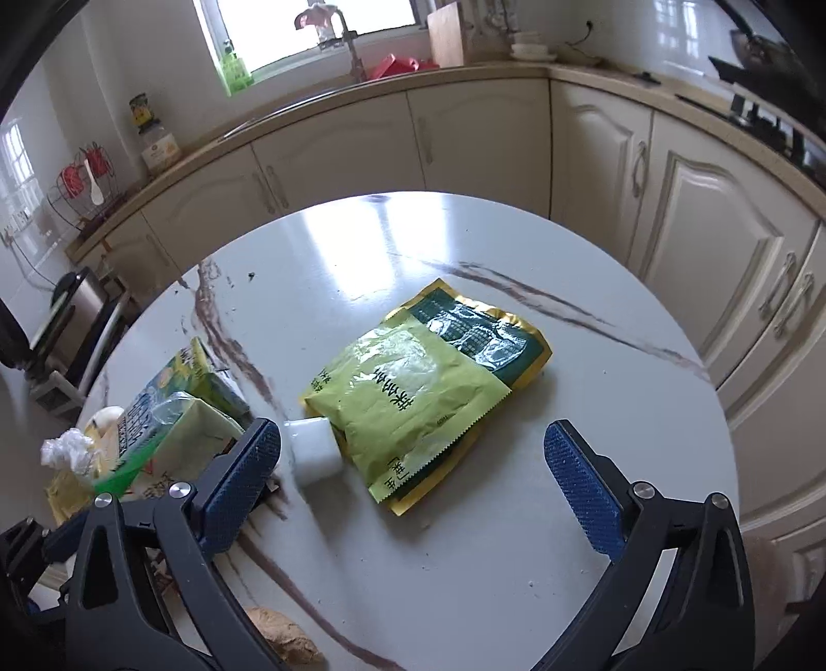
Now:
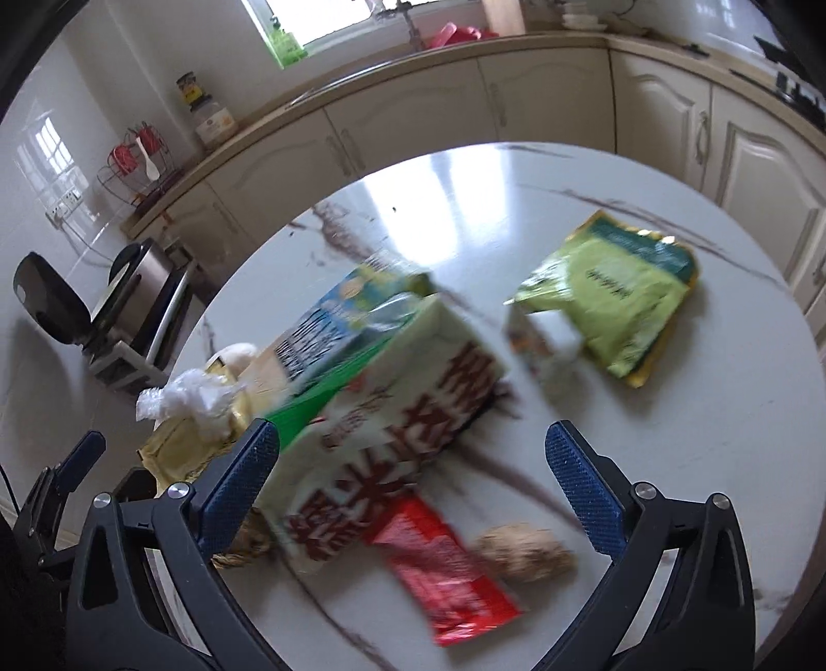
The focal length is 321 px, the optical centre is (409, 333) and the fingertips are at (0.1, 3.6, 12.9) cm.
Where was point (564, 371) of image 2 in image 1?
[323, 483]
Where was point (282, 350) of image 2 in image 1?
[121, 426]
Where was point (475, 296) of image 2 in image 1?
[279, 383]
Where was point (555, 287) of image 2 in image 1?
[335, 388]
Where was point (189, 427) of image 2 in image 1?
[73, 477]
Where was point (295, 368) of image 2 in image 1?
[123, 445]
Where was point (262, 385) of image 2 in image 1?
[107, 454]
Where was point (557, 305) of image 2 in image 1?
[326, 412]
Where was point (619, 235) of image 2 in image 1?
[447, 314]
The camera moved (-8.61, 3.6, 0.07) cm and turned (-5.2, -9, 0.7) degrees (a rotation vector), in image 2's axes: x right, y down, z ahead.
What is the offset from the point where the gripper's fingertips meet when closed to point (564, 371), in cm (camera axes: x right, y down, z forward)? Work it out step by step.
In image 1: (323, 483)
Lens distortion: too large to triangulate
Estimated depth: about 13.5 cm
Right of the camera: about 7.1 cm
Down from the camera: about 1.7 cm
Offset = (right, down, depth) - fingertips = (7.1, 1.7, 13.5) - (0.1, 3.6, 12.9) = (7.0, -1.9, 0.6) cm
Is that point where the fingertips would close? no
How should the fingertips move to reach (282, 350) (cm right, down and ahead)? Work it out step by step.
In image 1: (121, 426)
Lens distortion: too large to triangulate
Estimated depth: about 15.4 cm
Right of the camera: about -6.5 cm
Down from the camera: about 0.9 cm
Offset = (right, down, depth) - fingertips = (-6.5, 0.9, 15.4) - (0.1, 3.6, 12.9) = (-6.6, -2.7, 2.5) cm
Is that point where the fingertips would close? no
